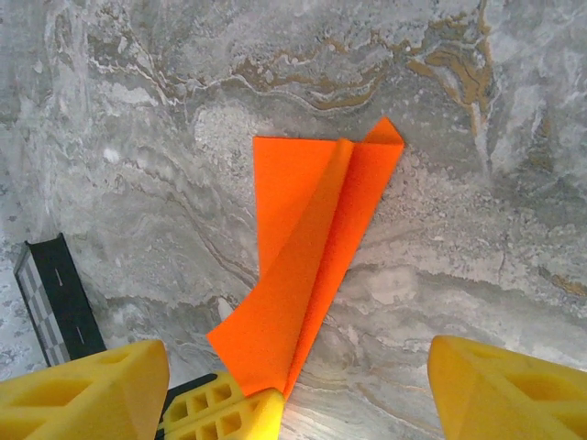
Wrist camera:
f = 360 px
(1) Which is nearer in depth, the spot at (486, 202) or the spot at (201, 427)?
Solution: The spot at (486, 202)
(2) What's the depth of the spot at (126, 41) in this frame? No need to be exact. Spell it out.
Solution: Twenty-five centimetres
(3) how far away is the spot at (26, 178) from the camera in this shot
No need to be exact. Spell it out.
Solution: Fifty-five centimetres
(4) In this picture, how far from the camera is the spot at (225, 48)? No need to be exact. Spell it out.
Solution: Nineteen centimetres
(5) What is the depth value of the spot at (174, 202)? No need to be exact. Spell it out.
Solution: Twenty-six centimetres
